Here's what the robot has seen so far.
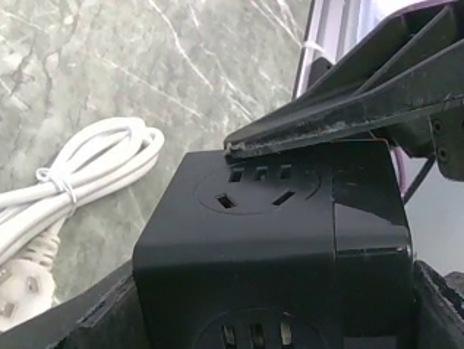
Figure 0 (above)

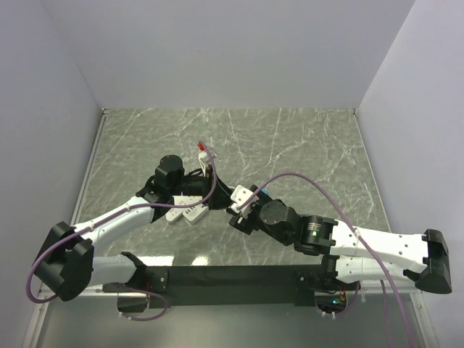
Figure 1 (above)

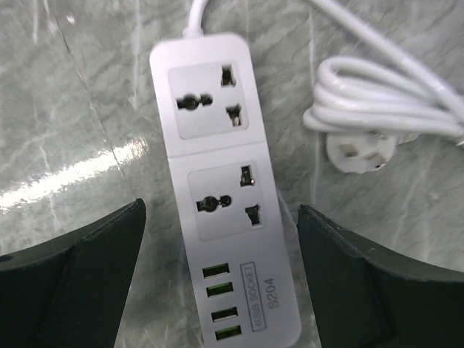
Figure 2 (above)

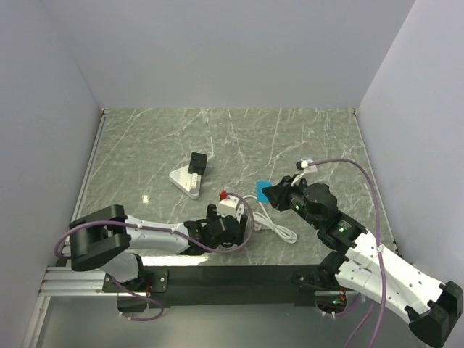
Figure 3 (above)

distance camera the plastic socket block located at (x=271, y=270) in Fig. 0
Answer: 4.6 inches
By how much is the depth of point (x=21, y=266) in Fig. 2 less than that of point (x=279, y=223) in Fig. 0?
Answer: 2.1 inches
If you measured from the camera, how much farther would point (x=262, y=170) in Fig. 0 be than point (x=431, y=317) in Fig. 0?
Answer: 1.5 inches
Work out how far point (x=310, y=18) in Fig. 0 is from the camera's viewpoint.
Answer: 24.3 inches
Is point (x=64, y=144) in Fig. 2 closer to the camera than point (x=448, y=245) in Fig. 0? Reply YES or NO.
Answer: YES
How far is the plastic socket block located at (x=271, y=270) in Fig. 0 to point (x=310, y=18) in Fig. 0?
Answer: 21.2 inches
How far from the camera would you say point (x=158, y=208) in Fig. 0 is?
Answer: 5.3 inches
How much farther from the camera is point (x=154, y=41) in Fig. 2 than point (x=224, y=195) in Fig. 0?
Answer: 1.1 inches
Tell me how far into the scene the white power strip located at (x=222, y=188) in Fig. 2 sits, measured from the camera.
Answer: 5.5 inches
